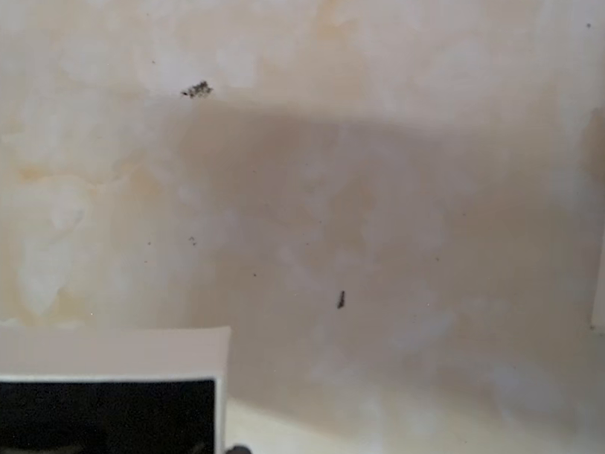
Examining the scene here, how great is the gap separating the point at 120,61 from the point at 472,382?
0.597ft

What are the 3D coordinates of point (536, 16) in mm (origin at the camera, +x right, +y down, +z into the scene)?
(81, -71, 190)

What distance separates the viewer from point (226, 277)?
191 mm

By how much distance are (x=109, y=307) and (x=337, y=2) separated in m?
0.147

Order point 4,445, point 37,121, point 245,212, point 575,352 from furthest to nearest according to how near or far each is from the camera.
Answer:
point 37,121 > point 245,212 > point 575,352 > point 4,445

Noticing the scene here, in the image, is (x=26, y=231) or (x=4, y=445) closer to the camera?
(x=4, y=445)

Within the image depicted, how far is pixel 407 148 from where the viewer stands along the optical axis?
0.621 ft

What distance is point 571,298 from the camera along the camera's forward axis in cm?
17.5

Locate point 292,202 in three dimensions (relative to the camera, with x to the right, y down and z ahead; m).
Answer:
(-0.006, -0.009, 0.192)

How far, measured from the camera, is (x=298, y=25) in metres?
0.203

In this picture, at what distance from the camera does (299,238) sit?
0.190 meters

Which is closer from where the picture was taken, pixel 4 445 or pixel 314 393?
pixel 4 445

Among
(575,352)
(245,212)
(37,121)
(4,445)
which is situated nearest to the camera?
(4,445)

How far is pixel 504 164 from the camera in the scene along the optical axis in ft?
0.604

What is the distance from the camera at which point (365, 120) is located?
193mm

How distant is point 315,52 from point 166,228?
89 mm

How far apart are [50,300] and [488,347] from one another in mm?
167

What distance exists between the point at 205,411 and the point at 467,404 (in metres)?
0.102

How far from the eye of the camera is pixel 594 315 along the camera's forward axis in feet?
0.563

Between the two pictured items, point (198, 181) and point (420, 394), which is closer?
point (420, 394)

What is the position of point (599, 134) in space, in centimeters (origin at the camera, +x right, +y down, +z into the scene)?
(9.5, -2.9, 18.2)

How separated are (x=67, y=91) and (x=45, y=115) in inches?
0.58

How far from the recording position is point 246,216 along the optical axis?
0.193 meters
